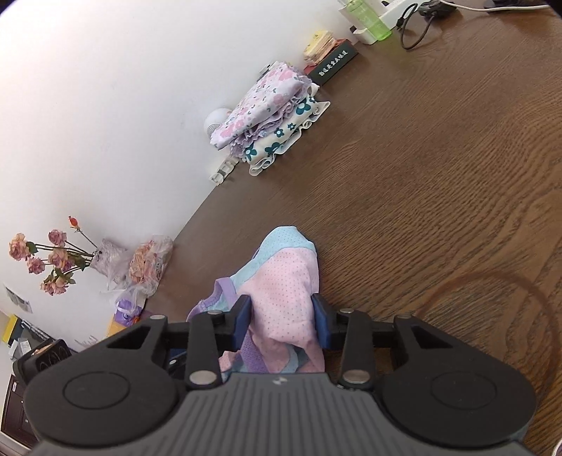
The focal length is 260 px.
depth to pixel (352, 358): 0.066 meters
depth reading for pixel (66, 286): 0.749 meters
depth reading for pixel (461, 371): 0.049 meters
greater camera distance (pixel (368, 286), pixel (114, 221)): Pixel (114, 221)
pixel (463, 316) camera range: 0.091 meters
pixel (332, 20) distance from viewpoint: 0.410 meters
point-to-point distance pixel (368, 286)–pixel (66, 286): 1.075 meters
d(pixel (352, 358), pixel (114, 221)): 0.955 meters
